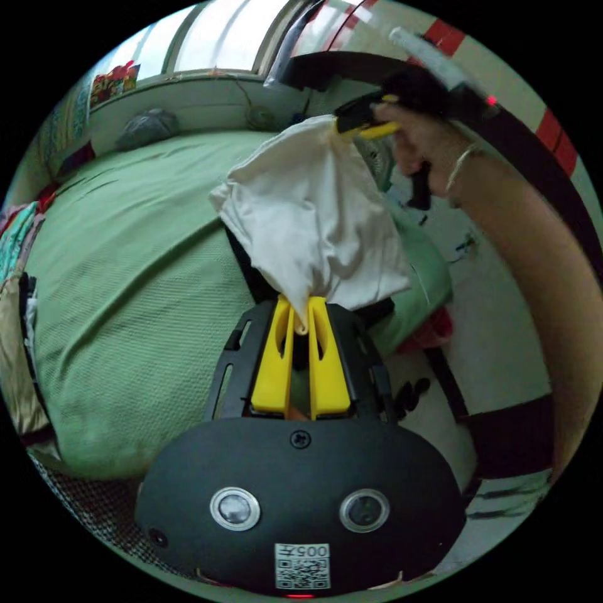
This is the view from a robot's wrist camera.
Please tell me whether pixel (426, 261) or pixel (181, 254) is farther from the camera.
Pixel (426, 261)
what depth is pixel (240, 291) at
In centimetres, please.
29.3 cm
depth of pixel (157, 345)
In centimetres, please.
21.6 cm
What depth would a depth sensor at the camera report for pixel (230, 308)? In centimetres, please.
27.7 cm
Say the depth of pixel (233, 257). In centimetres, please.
31.4 cm
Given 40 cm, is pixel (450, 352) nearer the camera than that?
No
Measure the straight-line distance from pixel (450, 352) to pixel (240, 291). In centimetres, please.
130.1 cm
